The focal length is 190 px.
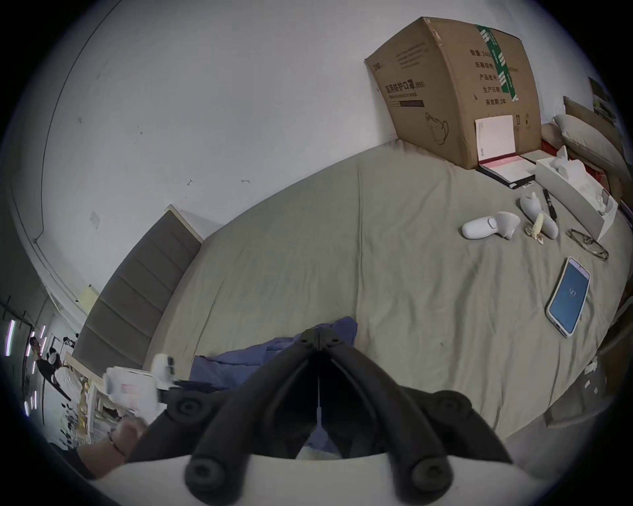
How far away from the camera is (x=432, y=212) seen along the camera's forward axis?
0.386 metres

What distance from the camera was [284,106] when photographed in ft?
2.547

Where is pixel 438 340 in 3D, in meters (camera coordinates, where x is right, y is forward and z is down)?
(0.176, 0.213, 0.126)

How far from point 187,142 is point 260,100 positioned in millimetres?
515

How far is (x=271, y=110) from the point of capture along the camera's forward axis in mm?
786

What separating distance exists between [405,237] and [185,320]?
780 mm

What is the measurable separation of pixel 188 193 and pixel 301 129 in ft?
2.765

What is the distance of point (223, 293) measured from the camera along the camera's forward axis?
57.0 centimetres

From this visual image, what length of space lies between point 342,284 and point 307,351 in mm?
296

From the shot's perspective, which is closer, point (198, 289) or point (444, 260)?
point (444, 260)

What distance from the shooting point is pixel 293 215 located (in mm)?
716

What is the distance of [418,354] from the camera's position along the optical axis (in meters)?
0.215

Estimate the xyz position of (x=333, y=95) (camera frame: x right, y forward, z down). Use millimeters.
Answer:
(87, 747, -826)

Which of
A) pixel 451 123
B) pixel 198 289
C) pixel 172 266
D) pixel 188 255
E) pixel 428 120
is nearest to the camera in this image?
pixel 451 123

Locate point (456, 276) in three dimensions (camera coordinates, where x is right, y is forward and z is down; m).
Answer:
(0.239, 0.262, 0.040)

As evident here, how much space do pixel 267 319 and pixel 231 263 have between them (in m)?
0.392

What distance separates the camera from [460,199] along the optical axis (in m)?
0.366

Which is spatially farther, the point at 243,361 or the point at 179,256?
the point at 179,256

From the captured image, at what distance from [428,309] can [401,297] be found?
5.1 cm

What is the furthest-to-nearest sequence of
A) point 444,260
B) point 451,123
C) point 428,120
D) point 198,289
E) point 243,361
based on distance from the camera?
1. point 198,289
2. point 428,120
3. point 451,123
4. point 243,361
5. point 444,260

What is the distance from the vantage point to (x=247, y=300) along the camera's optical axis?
0.478m

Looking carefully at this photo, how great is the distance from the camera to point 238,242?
816mm

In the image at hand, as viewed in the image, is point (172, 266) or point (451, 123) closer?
point (451, 123)
